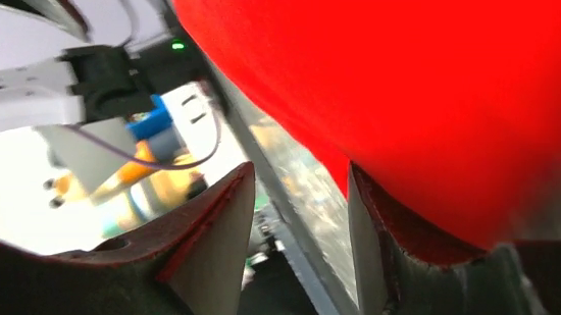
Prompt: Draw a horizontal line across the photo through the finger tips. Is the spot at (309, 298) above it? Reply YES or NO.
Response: NO

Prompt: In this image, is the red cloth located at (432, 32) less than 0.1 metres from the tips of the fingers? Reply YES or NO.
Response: YES

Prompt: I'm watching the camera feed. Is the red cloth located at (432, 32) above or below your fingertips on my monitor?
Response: above

